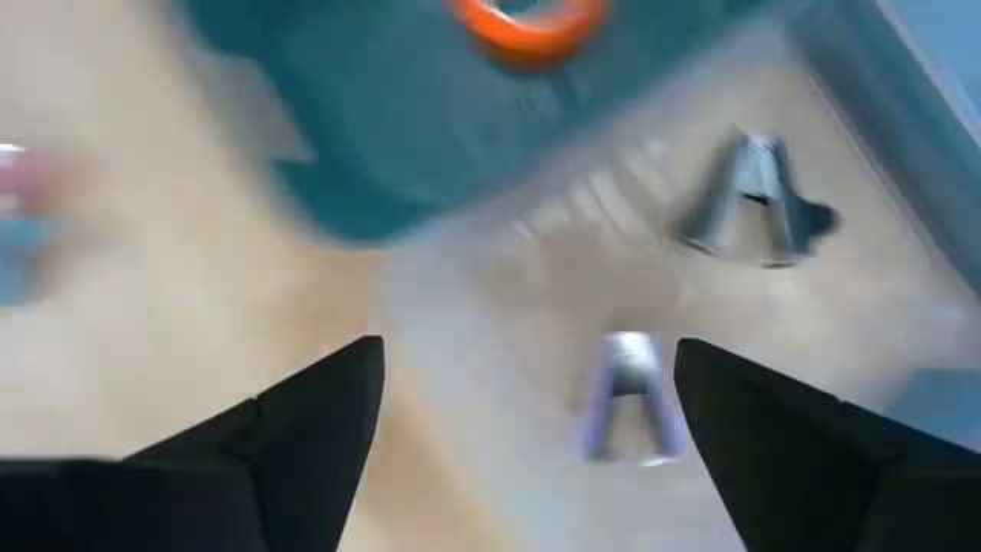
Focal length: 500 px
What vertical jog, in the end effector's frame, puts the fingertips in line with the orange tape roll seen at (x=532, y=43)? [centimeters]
Up 7.3 centimeters.

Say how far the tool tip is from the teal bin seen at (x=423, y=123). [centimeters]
Approximately 16.1 centimeters.

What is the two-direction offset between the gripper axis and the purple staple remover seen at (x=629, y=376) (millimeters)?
Right 55 millimeters, then down 69 millimeters.

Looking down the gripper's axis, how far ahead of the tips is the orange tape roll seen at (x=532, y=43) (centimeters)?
Approximately 13.2 centimeters.

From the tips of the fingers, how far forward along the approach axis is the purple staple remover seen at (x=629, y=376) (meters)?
Approximately 0.103 meters.

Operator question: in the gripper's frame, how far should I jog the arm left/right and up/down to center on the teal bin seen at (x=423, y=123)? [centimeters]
Left 4.1 centimeters, then up 4.0 centimeters.

